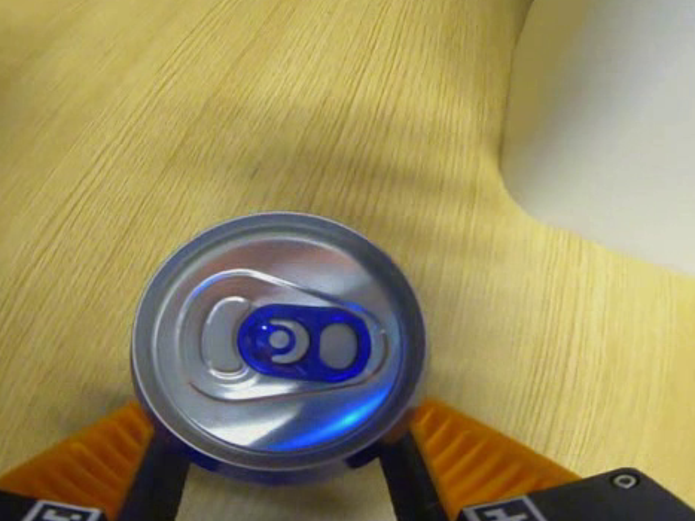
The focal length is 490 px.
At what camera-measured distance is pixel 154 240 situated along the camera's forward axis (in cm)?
21.8

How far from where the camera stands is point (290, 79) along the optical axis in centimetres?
27.0

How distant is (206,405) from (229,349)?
0.056 ft

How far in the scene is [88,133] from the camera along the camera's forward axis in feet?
0.786

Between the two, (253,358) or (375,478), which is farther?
(375,478)

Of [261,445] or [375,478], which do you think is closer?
[261,445]

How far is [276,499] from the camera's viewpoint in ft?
0.587

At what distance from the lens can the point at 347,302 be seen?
0.390 ft

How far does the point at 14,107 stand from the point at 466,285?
11.88 inches

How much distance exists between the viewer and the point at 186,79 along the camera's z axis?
0.263 m

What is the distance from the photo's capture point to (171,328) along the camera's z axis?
11.0cm

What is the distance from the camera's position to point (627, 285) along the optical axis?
235 mm

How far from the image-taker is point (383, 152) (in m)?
0.252

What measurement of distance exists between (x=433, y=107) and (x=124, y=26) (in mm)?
234

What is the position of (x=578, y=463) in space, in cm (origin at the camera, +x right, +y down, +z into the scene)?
(11.6, 11.6, 19.5)

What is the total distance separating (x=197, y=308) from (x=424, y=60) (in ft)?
0.828

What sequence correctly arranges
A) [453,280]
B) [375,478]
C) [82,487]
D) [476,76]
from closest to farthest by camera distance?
[82,487] < [375,478] < [453,280] < [476,76]

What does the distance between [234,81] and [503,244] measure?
19.1cm

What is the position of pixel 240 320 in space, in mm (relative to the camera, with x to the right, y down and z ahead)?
(-26, 17, 114)

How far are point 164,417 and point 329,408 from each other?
0.040 metres

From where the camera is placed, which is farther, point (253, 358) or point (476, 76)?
point (476, 76)

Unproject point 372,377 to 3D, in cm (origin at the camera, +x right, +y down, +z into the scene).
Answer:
(0.7, 3.2, 11.3)

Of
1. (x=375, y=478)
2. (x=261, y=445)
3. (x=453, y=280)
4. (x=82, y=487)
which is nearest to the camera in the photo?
(x=82, y=487)
